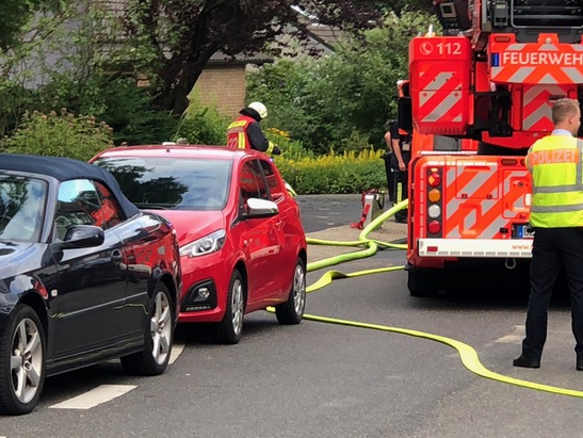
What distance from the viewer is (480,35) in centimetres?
1737

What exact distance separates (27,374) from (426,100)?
8355 millimetres

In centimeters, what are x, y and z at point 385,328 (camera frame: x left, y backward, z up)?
(-77, -1494, -90)

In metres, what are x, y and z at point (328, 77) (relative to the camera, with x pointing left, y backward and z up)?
(-0.76, -37.29, 2.91)

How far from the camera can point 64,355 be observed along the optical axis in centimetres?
1081

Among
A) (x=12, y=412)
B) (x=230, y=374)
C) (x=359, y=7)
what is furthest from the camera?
(x=359, y=7)

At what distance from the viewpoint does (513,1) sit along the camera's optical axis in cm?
1690

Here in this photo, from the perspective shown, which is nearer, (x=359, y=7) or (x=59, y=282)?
(x=59, y=282)

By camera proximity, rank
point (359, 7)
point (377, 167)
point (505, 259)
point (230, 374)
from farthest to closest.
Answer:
1. point (377, 167)
2. point (359, 7)
3. point (505, 259)
4. point (230, 374)

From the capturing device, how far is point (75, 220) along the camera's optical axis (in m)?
11.3

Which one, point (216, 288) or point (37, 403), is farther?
point (216, 288)

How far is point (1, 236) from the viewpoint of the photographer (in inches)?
422

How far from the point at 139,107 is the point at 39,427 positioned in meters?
20.3

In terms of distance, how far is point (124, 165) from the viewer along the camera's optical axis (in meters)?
15.0

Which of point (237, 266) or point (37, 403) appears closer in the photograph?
point (37, 403)

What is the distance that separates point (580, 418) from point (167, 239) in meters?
3.54

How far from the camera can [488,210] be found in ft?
55.3

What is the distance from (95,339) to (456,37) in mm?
7753

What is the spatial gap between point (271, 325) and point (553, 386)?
15.0ft

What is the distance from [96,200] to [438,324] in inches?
187

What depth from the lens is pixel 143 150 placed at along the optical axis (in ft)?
50.0

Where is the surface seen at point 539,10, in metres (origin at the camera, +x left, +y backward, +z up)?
(-2.35, -17.10, 1.97)

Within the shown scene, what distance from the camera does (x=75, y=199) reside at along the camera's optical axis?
11498 millimetres
